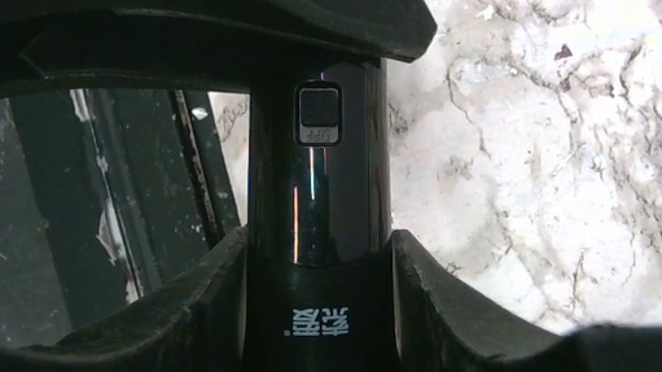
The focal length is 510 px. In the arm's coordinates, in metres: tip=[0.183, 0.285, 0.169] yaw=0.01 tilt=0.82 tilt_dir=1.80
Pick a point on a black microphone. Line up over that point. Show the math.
Black microphone: at (318, 183)
Spot straight below the gripper: (328, 240)
Error right in the picture ≈ 0.006 m
Error up in the picture ≈ 0.020 m
Picture right, in the arm's axes = (cos(yaw), sin(yaw)) = (cos(0.01), sin(0.01)) = (1.000, 0.010)
Picture up, in the arm's axes = (-sin(yaw), cos(yaw)) = (-0.010, 1.000)
Move = error right × picture right + error up × picture up = 0.006 × (1.000, 0.010) + 0.020 × (-0.010, 1.000) = (0.006, 0.020) m
New position = tip + move = (0.183, 0.285) + (0.006, 0.020) = (0.189, 0.305) m
Length of the move = √(0.006² + 0.020²) = 0.021 m
Lined up before the move (within 0.02 m)? 0.021 ≥ 0.02, so no
